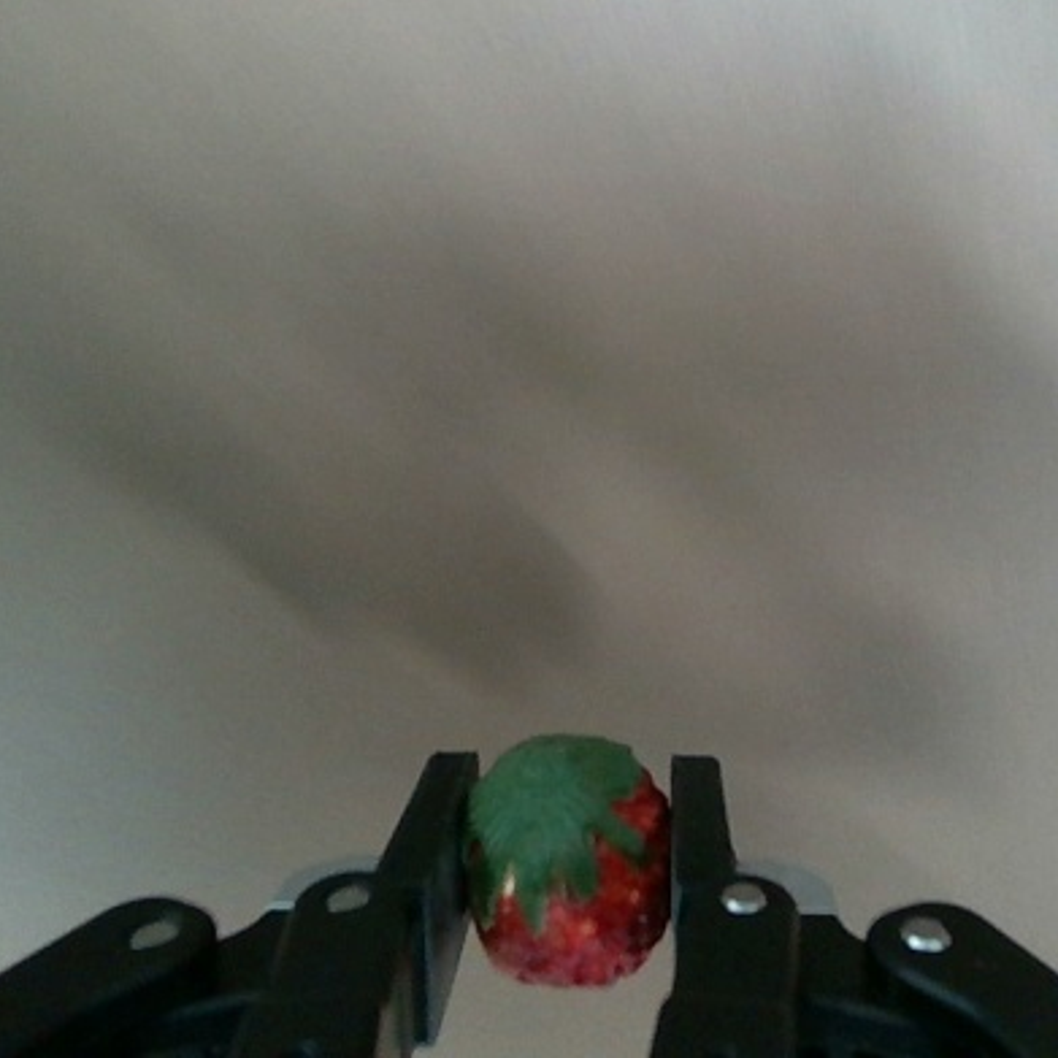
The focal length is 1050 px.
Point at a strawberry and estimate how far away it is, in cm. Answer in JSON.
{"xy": [564, 815], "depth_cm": 13.0}
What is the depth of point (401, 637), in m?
0.182
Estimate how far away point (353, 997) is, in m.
0.093
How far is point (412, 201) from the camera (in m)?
0.158
